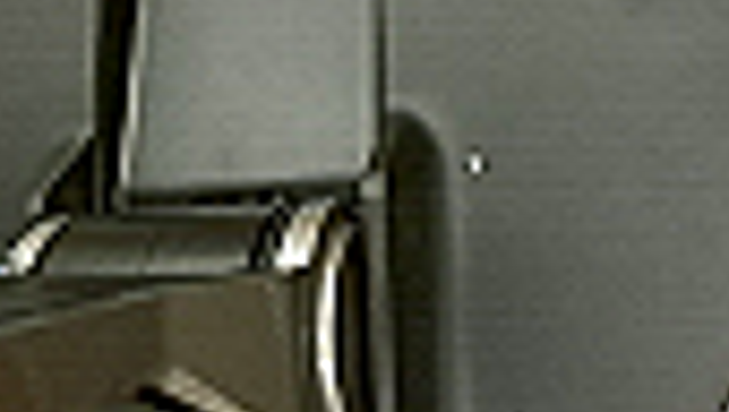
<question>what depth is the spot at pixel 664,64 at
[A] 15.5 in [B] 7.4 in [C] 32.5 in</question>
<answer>A</answer>
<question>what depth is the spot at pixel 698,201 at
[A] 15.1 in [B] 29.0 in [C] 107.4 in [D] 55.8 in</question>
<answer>A</answer>
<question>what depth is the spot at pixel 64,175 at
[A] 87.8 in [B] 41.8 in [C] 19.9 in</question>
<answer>C</answer>
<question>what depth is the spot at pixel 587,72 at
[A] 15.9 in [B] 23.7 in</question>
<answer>A</answer>
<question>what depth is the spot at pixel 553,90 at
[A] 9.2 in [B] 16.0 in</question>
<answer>B</answer>
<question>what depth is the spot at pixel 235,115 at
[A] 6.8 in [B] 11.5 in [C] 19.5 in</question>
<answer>C</answer>
